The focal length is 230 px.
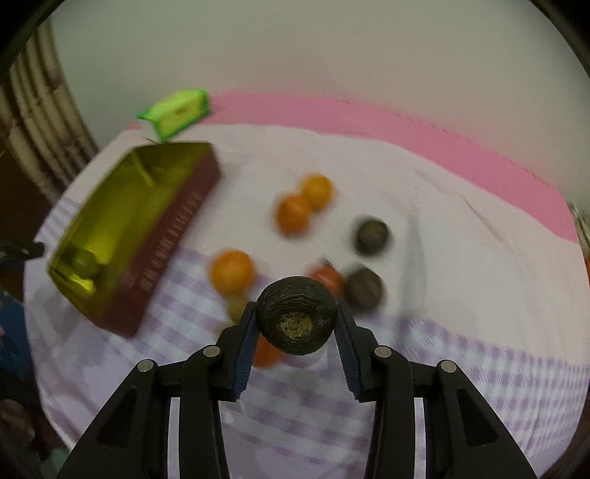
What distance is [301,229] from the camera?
0.657 feet

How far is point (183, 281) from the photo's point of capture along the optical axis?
0.651 feet

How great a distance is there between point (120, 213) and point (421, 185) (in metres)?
0.414

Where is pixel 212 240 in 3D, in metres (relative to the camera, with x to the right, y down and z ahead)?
(-0.086, -0.010, 0.222)

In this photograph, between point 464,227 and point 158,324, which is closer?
point 158,324

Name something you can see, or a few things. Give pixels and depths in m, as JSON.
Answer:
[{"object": "tin", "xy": [166, 236], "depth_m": 0.189}]

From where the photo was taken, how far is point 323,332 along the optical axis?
10.4 centimetres

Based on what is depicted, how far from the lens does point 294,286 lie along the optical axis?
0.355ft

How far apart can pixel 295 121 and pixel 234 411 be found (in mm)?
404

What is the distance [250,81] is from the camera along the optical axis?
1.303 feet

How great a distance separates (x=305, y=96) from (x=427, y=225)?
0.368 metres

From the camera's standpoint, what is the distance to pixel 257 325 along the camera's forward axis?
10.8 cm

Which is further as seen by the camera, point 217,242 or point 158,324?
point 217,242

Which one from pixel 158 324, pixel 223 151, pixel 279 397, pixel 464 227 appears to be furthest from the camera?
pixel 223 151

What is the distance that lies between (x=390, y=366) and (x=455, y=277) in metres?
0.176

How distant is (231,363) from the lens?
0.234 feet

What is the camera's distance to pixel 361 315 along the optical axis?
0.582 ft

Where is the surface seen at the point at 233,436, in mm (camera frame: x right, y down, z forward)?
(-48, 144, 127)
